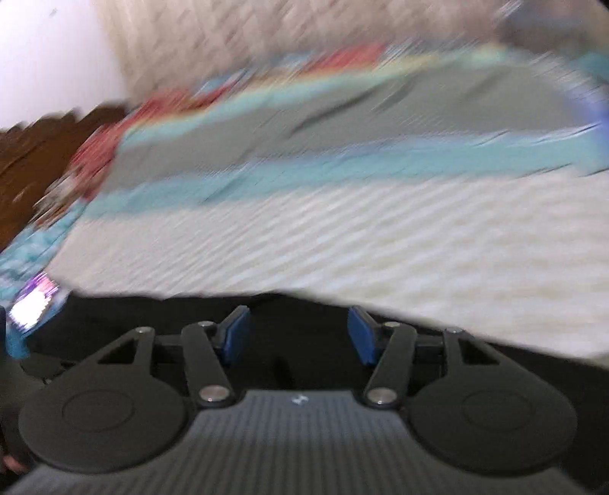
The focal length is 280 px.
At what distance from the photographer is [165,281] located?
355 mm

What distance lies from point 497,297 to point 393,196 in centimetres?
17.9

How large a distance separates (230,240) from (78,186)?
95.2 cm

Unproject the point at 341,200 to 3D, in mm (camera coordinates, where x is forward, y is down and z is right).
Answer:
(343, -55, 53)

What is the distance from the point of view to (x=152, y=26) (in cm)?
104.0

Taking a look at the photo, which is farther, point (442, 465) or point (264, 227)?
point (264, 227)

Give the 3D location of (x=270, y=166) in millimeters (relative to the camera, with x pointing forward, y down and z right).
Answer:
(508, -146, -51)

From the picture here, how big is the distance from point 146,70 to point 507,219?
5.905ft

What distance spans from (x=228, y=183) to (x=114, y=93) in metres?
1.66

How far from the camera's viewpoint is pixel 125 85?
136.1cm

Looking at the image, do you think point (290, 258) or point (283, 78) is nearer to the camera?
point (290, 258)

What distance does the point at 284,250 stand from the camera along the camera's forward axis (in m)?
0.30

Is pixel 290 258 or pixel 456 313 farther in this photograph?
pixel 290 258

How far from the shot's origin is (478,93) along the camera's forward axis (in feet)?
1.22

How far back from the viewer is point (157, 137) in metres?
0.81

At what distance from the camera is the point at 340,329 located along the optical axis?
0.20 meters

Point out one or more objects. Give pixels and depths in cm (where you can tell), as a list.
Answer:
- bedspread [343, 248]: 27.7 cm
- dark wooden headboard [38, 160]
- pants [114, 312]
- white wall [50, 50]

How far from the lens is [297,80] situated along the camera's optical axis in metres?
0.62
